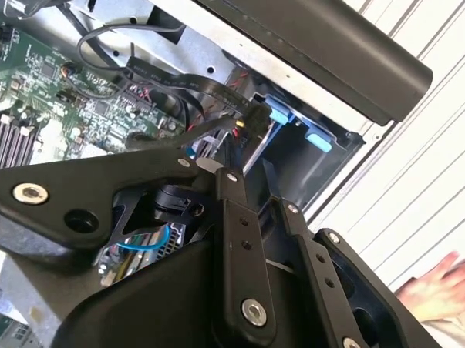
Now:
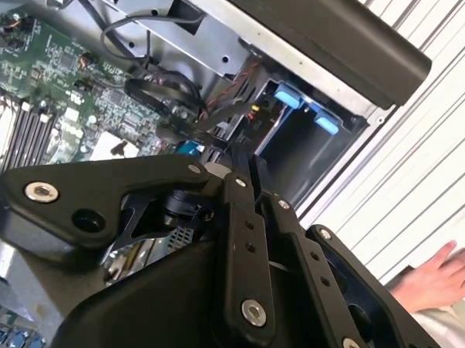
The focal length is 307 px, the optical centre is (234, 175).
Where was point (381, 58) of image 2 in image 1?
[377, 71]
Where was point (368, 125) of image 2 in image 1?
[364, 142]
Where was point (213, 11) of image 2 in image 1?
[193, 21]
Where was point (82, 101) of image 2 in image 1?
[65, 112]
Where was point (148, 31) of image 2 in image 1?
[132, 39]
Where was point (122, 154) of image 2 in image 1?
hidden
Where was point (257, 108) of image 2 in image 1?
[242, 124]
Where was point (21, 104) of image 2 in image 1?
[0, 116]
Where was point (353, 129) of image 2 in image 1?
[348, 146]
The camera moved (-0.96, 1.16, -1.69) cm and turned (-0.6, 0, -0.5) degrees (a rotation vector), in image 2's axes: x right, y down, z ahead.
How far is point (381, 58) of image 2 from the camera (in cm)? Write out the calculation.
Same point in image 1: (377, 71)
Lens distortion: small
Without the rotation = (377, 71) rotated by (0.6, 0, 0.5) degrees = (378, 69)
Shift in y = 69 - 58 = 11 px
Pixels from centre = 69 - 175 = -106 px
Depth = (focal length * move down - pixels from centre * move ahead) / shift = (307 * 1.16 - (-106) * (-1.69)) / 11 = (356.12 - 179.14) / 11 = 176.98 / 11 = 16.1 cm
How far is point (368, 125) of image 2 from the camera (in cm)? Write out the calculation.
Same point in image 1: (364, 142)
Lens distortion: small
Without the rotation = (364, 142) rotated by (0.6, 0, 0.5) degrees = (364, 140)
Shift in y = 140 - 125 = 15 px
Pixels from centre = 140 - 175 = -35 px
Depth = (focal length * move down - pixels from centre * move ahead) / shift = (307 * 1.16 - (-35) * (-1.69)) / 15 = (356.12 - 59.15) / 15 = 296.97 / 15 = 19.8 cm
